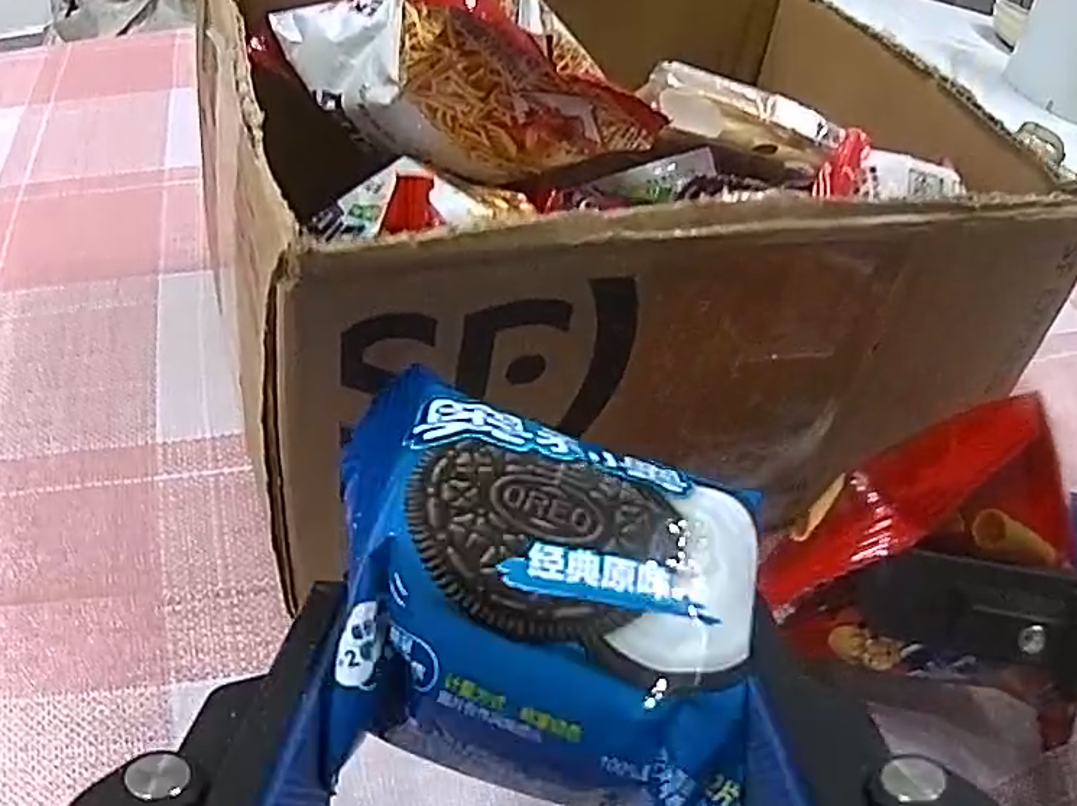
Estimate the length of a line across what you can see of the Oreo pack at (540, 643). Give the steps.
True size ≈ 4.5 cm
Endpoints: (489, 780), (613, 452)
Size in the image = sqrt((613 - 489)^2 + (780 - 452)^2) = 351 px
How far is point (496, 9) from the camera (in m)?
0.243
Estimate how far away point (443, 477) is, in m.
0.108
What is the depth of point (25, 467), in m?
0.253
